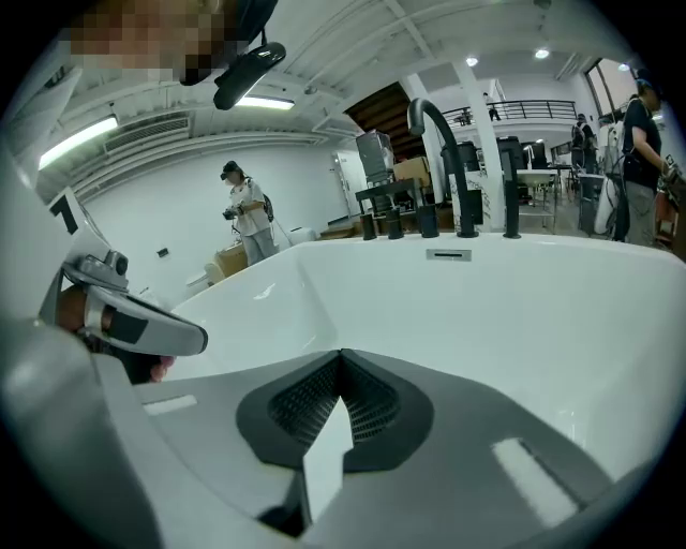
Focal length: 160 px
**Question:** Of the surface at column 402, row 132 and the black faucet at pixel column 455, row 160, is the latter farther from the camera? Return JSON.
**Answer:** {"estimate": false}

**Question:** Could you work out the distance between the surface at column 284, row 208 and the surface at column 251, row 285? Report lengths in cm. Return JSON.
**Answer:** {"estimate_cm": 311.0}

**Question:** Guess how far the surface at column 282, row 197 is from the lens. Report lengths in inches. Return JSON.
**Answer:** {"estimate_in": 126.8}

